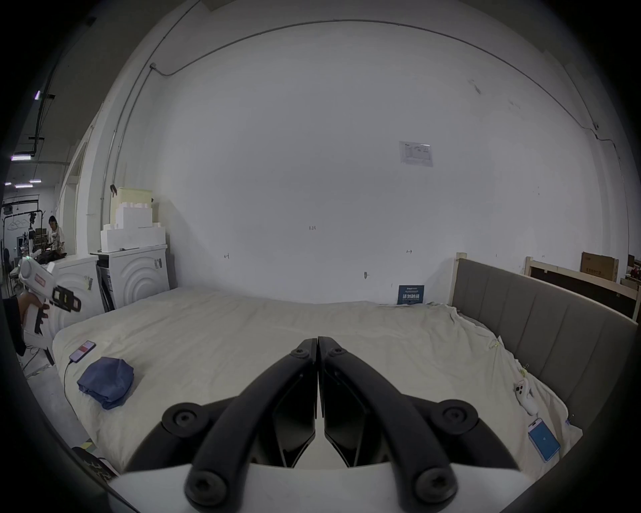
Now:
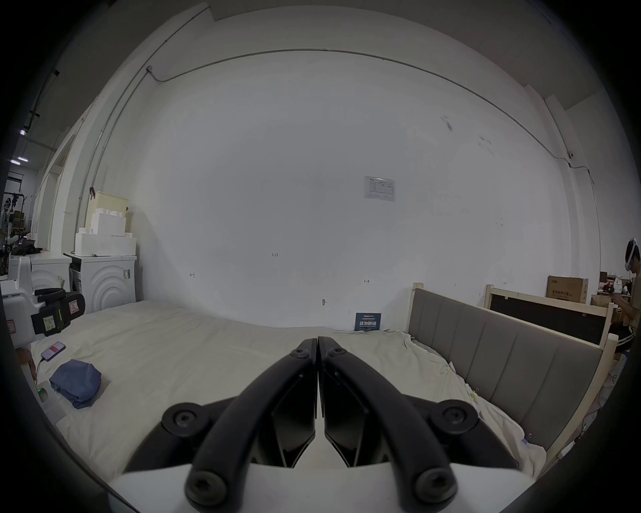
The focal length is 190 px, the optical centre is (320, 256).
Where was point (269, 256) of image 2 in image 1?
[306, 230]
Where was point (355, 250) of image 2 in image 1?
[395, 219]
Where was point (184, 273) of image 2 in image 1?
[218, 255]
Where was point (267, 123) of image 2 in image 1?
[289, 96]
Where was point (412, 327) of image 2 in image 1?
[457, 300]
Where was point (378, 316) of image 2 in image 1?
[421, 288]
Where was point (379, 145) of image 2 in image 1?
[409, 109]
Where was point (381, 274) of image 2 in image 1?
[424, 243]
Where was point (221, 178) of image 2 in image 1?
[247, 156]
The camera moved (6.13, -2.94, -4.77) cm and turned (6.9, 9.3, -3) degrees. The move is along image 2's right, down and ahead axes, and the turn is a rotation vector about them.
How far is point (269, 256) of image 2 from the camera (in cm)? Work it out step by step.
Same point in image 1: (306, 230)
Lens distortion: small
Corrected for the turn = (306, 230) rotated by (-6.9, -9.3, 3) degrees = (275, 251)
Parallax in x = 275 - 269 = 6 px, too small to triangulate
Estimated depth ≈ 121.0 cm
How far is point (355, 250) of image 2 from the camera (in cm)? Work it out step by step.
Same point in image 1: (395, 219)
Lens distortion: small
Corrected for the turn = (395, 219) rotated by (-6.9, -9.3, 3) degrees = (362, 246)
Parallax in x = 362 - 355 = 7 px, too small to triangulate
Estimated depth ≈ 121.8 cm
